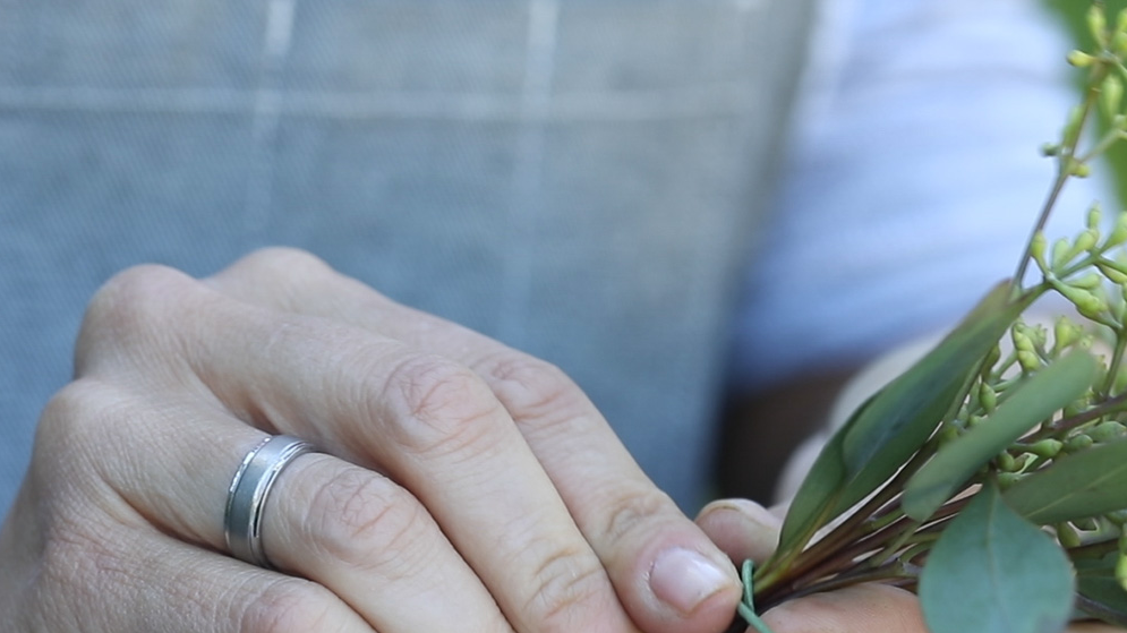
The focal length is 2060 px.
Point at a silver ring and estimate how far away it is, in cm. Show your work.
Position in the image: (256, 495)
Edges: (235, 556), (276, 435)
Size in pixels = sqrt((276 - 235)^2 + (556 - 435)^2) = 128 px
Physical size ≈ 1.9 cm
Distance = focal length * physical size / size in pixels = 2060 * 1.9 / 128 = 30.6 cm
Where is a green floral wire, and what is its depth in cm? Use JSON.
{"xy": [767, 631], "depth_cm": 29.5}
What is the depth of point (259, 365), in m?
0.314
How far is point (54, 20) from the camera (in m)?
0.436
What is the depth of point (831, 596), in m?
0.314
